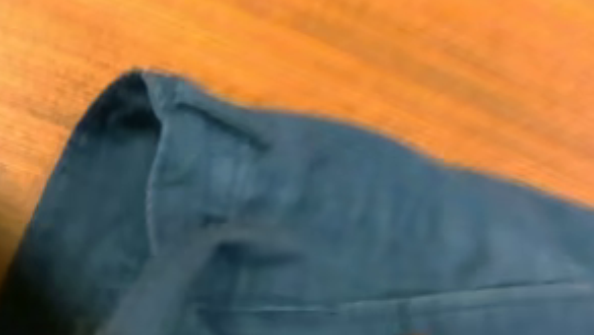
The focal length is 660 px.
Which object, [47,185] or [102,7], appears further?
[102,7]

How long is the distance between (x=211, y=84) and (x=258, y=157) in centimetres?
3.3

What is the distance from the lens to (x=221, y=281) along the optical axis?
21.9 centimetres

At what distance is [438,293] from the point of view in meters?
0.253

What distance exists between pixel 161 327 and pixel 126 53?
0.098 meters

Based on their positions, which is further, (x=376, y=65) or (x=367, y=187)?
(x=376, y=65)

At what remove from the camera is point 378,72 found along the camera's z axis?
0.922 ft

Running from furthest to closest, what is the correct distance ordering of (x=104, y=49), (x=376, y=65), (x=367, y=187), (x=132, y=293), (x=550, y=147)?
(x=550, y=147) → (x=376, y=65) → (x=367, y=187) → (x=104, y=49) → (x=132, y=293)

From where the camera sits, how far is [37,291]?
189 mm

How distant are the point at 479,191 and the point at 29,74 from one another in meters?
0.179

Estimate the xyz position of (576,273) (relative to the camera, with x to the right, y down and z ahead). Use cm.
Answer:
(10.7, 4.1, 28.1)

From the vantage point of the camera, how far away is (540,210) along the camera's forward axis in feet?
0.942

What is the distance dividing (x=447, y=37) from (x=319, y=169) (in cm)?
10.1

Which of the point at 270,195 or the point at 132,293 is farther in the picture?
the point at 270,195

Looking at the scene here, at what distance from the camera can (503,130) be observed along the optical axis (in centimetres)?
29.8

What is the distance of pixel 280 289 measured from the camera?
0.744 feet

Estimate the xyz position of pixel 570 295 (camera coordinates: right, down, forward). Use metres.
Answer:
(0.103, 0.049, 0.276)

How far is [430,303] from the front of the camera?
0.821 ft

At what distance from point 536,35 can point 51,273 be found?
248 mm

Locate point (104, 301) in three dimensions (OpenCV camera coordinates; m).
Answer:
(-0.059, 0.041, 0.196)

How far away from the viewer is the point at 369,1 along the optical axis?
0.962 ft

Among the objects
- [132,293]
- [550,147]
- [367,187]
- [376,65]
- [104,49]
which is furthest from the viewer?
[550,147]

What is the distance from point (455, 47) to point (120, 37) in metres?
0.150
